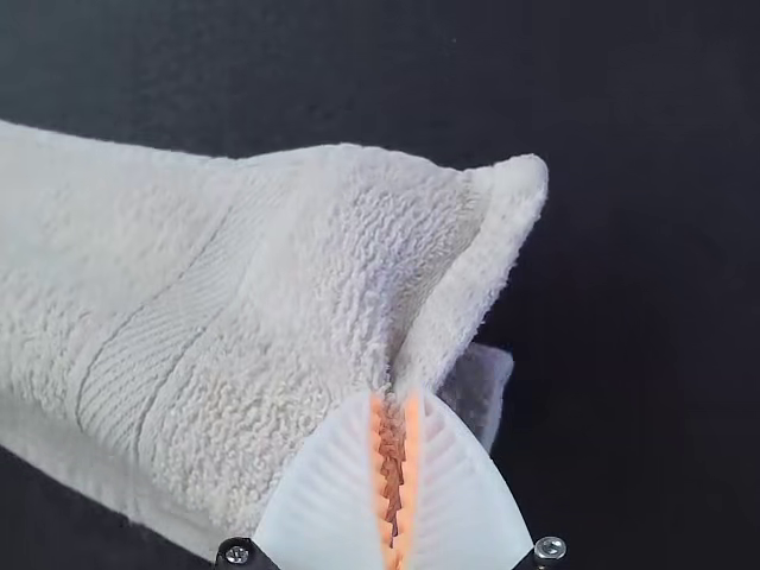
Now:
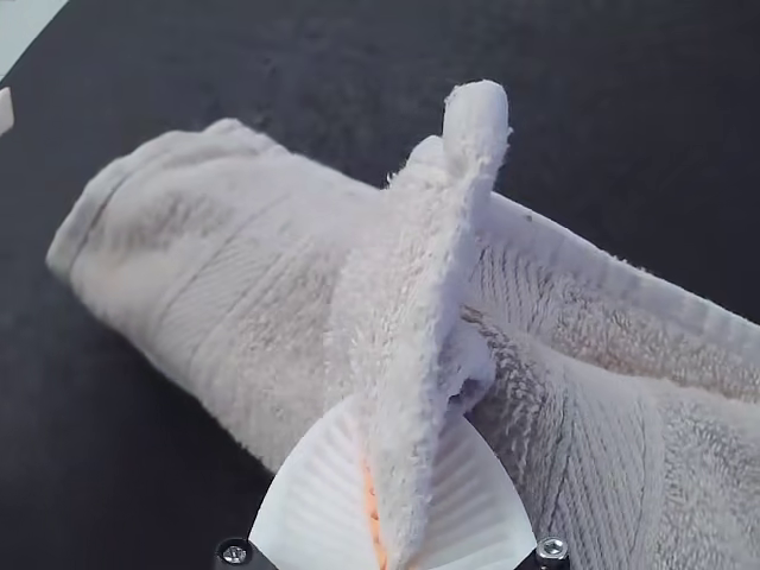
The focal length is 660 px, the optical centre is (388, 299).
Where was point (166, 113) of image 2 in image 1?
out of view
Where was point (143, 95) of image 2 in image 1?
out of view
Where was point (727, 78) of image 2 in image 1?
[119, 17]
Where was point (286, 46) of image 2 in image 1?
out of view
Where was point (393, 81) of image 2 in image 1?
out of view
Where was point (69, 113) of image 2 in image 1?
out of view
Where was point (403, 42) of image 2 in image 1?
out of view
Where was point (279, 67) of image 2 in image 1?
out of view
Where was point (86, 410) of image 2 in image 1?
out of view
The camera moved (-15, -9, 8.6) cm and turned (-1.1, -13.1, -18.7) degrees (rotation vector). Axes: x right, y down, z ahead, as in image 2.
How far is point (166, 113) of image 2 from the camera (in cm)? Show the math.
Match in image 1: out of view, so can't triangulate
Depth by eye ≈ 29.4 cm
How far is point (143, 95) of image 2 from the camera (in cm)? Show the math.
Match in image 1: out of view, so can't triangulate
Depth by eye ≈ 30.8 cm
